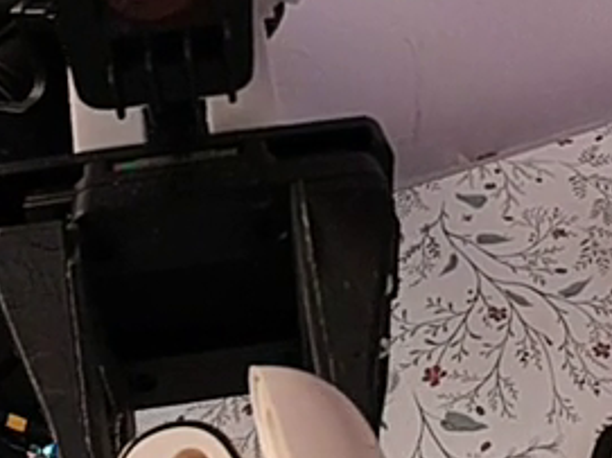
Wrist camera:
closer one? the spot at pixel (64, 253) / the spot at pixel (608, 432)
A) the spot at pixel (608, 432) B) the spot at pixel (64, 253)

B

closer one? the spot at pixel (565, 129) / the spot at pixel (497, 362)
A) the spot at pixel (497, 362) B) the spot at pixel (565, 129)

A

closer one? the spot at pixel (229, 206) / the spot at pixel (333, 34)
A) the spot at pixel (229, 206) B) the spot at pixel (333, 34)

A

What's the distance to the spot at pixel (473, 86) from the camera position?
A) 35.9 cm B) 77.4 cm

B

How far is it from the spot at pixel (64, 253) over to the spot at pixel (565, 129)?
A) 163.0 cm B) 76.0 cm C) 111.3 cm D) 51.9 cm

B

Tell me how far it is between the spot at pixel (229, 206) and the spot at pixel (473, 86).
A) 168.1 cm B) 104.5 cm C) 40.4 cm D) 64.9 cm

D

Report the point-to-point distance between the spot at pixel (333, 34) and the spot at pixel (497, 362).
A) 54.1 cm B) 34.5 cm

B

